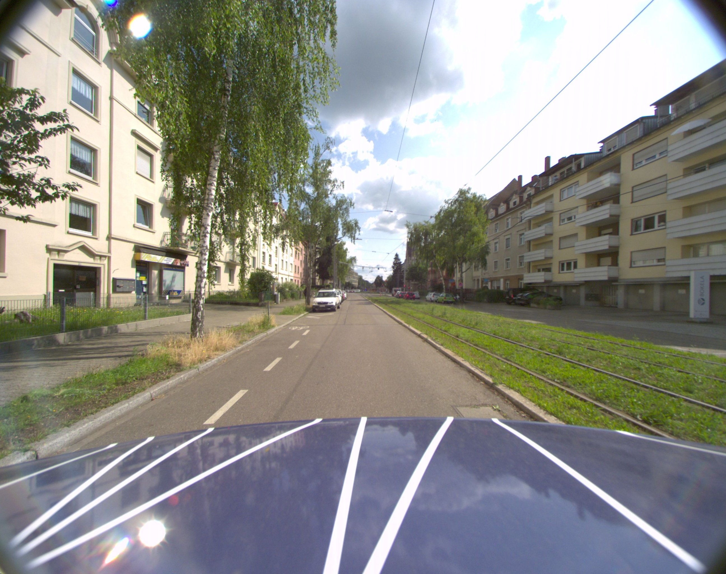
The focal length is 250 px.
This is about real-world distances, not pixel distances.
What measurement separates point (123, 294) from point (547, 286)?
4024 centimetres

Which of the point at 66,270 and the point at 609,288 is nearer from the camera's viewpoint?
the point at 66,270

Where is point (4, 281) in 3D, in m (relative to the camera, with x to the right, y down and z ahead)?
(-13.39, -0.29, 9.49)

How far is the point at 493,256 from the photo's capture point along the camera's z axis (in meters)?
44.0

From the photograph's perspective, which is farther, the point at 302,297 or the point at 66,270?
the point at 302,297

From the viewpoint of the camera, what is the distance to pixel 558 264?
29930 millimetres

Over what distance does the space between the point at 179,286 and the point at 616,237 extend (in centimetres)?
3672

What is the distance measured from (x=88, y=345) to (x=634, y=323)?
955 inches

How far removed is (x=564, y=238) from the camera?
2937cm

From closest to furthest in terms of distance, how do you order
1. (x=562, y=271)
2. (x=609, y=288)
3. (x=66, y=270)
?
(x=66, y=270) → (x=609, y=288) → (x=562, y=271)

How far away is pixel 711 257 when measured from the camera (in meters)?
16.4

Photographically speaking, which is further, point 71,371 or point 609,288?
point 609,288

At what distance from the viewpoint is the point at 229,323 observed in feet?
37.1

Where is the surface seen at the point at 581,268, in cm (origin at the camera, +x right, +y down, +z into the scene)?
(2189, -213, 2577)

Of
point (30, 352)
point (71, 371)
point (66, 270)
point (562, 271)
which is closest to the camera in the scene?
point (71, 371)

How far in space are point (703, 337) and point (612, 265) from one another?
18.5m

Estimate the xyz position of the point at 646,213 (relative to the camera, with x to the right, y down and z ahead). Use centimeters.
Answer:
(2321, -632, 2102)

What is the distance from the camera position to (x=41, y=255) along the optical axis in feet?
34.6

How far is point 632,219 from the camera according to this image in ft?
72.6

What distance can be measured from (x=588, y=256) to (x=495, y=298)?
36.0ft

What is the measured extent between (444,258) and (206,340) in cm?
3988

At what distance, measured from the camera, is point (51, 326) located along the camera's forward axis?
7.39m

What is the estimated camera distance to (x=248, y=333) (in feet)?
29.2
